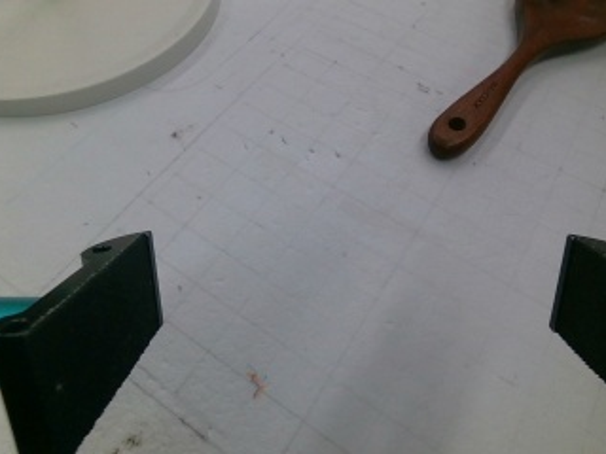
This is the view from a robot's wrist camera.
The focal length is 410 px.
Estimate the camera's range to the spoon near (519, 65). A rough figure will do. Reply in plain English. Somewhere near 233 mm.
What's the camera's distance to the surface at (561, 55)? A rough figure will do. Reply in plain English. Somewhere near 258 mm.
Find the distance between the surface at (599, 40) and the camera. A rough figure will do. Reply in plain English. That's 265 mm.
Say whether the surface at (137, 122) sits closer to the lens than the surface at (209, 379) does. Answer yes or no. no
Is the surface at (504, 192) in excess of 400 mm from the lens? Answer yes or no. no
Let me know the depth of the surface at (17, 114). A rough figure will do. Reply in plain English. 227 mm.
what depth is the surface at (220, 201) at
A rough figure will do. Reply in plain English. It's roughly 204 mm from the lens.
